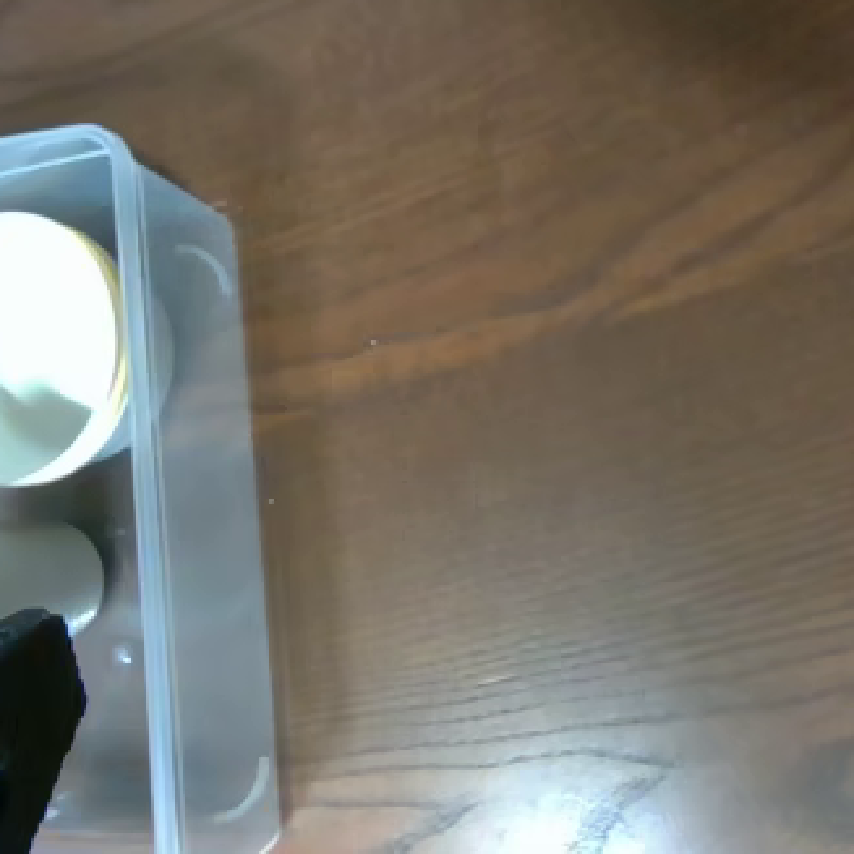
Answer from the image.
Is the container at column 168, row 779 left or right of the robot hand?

left

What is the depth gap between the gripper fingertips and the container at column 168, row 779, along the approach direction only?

Approx. 0.14 meters.

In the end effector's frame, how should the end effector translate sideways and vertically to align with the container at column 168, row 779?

Left by 0.11 meters / down by 0.18 meters.

